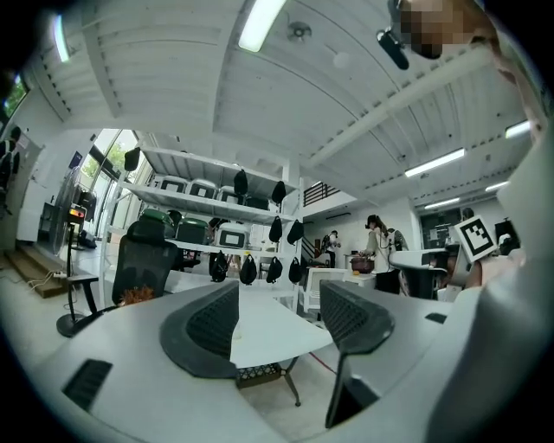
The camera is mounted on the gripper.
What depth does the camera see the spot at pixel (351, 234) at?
439 cm

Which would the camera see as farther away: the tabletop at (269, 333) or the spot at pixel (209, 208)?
The spot at pixel (209, 208)

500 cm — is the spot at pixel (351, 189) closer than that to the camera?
Yes

